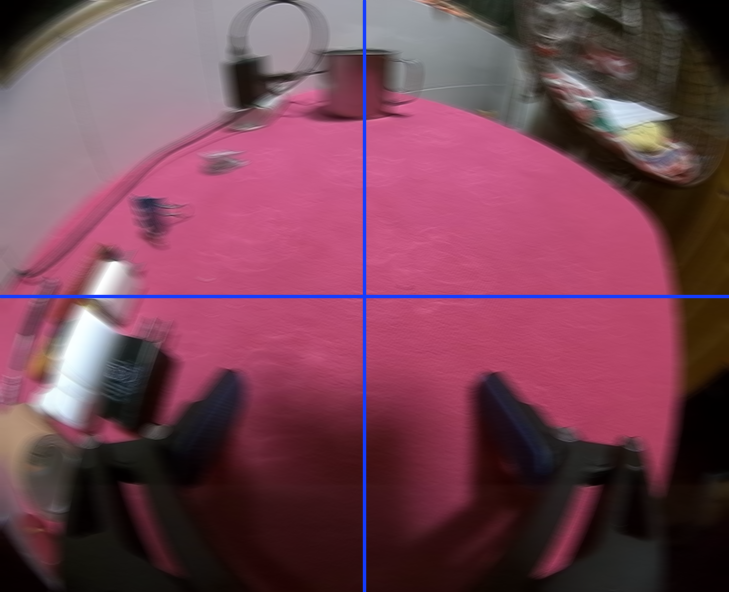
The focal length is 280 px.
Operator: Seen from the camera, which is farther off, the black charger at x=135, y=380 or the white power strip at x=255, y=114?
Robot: white power strip
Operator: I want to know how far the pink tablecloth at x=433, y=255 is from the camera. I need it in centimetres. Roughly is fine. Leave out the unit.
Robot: 16
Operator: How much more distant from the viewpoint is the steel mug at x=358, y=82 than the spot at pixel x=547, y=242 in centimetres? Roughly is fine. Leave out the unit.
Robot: 8
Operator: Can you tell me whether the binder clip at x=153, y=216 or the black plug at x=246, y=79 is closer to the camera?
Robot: binder clip
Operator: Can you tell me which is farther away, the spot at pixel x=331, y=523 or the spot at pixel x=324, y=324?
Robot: spot at pixel x=324, y=324
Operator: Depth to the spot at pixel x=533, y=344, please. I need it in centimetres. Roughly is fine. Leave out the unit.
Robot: 12
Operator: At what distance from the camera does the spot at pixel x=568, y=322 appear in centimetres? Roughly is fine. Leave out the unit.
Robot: 13
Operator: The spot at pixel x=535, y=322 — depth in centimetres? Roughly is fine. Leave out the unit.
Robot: 13
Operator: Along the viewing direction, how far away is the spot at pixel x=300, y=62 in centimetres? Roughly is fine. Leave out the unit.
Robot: 36
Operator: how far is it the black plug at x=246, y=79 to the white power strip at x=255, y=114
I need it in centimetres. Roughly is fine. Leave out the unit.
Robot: 5
